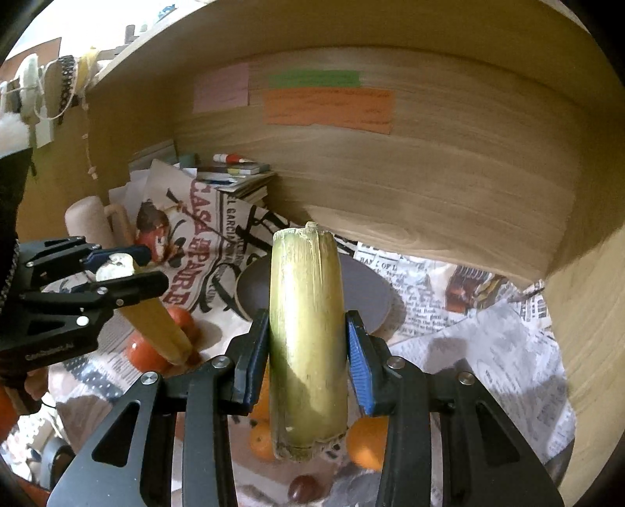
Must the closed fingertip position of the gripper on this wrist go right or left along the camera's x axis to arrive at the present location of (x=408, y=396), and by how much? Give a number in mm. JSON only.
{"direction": "right", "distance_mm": 30}

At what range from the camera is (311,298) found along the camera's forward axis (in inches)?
4.02

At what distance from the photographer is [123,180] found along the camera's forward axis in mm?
367

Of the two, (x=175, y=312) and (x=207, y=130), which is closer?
(x=175, y=312)

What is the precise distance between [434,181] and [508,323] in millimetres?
245

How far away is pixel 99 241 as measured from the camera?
0.977 ft

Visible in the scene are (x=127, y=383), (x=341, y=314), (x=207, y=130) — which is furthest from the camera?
(x=207, y=130)

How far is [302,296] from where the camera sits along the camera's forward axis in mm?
103

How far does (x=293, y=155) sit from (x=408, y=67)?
9.00 inches

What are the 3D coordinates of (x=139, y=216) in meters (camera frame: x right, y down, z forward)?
(-0.302, -0.077, 0.358)

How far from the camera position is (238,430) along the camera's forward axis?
16.5 cm

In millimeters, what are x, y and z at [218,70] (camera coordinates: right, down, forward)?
(-161, -345, 321)

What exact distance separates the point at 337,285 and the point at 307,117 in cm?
30.7

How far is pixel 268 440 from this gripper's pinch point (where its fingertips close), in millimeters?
104

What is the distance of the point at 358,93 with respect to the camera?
269 millimetres

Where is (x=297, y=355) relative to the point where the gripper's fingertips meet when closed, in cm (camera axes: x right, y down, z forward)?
(-0.5, 0.2, -3.8)

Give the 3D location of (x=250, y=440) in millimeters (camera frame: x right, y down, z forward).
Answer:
(-44, 143, 146)

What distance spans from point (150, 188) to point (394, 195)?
394 millimetres

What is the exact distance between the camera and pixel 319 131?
32.6 centimetres

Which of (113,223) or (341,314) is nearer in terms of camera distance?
(341,314)

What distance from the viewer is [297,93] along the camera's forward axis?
303 millimetres

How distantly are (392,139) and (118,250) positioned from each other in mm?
335

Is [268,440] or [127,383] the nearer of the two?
[268,440]

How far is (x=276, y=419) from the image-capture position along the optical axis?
0.085 meters

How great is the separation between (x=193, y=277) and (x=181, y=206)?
11.9 cm

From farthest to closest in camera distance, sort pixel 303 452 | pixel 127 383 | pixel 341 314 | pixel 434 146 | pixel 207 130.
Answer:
1. pixel 207 130
2. pixel 434 146
3. pixel 127 383
4. pixel 341 314
5. pixel 303 452

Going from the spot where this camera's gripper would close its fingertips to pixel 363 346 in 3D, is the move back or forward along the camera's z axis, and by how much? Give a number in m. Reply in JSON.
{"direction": "back", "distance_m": 0.043}
